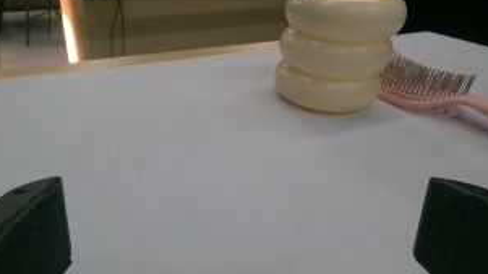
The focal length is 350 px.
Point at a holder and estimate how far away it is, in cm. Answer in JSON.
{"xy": [334, 49], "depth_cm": 29.9}
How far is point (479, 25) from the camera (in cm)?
98.1
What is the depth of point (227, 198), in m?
0.235
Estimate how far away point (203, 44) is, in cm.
165.5
